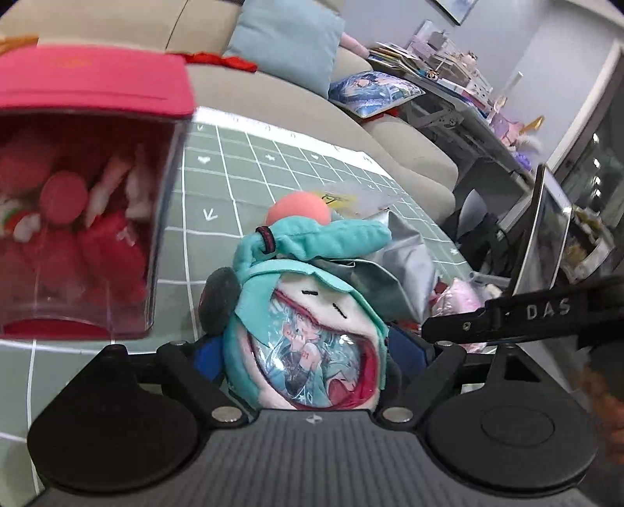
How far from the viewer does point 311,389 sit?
108 mm

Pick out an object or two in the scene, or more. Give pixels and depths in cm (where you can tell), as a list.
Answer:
- red-lidded clear box (84, 187)
- green grid mat (250, 168): 31.5 cm

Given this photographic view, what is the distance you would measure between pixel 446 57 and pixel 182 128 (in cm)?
175.9

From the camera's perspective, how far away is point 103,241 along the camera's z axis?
0.087 meters

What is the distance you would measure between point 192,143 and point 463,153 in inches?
69.69

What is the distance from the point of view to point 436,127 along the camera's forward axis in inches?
47.16

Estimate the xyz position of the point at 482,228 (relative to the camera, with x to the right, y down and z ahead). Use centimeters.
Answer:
(56.9, -10.5, 85.6)

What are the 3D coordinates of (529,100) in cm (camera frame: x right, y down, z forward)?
(156.9, -115.7, 142.3)

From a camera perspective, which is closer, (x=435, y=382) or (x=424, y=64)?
(x=435, y=382)

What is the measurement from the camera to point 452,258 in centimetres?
41.3

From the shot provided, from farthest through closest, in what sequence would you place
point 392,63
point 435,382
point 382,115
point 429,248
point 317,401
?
point 392,63 > point 382,115 > point 429,248 > point 317,401 > point 435,382

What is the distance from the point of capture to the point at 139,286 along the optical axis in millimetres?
108

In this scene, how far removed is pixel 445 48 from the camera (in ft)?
3.979

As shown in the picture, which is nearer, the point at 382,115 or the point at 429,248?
the point at 429,248

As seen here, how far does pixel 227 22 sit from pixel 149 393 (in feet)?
3.903

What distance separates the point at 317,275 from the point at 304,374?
4.4cm

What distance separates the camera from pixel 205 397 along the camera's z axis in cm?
6.4

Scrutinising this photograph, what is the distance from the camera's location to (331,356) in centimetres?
11.8
